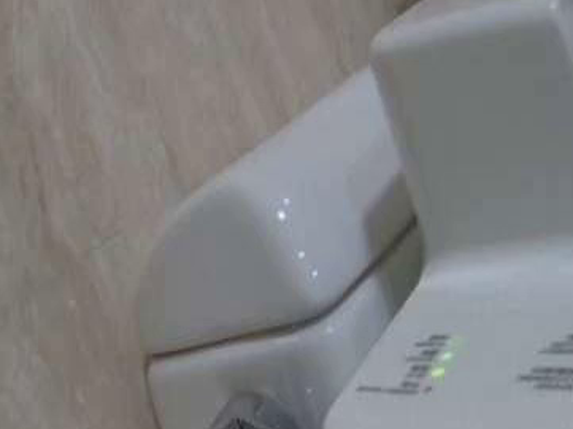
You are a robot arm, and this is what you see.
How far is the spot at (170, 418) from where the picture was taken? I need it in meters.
0.307 m
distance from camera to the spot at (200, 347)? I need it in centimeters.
28.5 cm
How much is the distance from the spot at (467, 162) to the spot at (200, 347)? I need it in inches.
6.2 in
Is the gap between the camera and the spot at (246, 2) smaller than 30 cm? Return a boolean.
false
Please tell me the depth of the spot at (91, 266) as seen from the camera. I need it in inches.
12.4 in
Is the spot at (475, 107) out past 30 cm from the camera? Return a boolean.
false
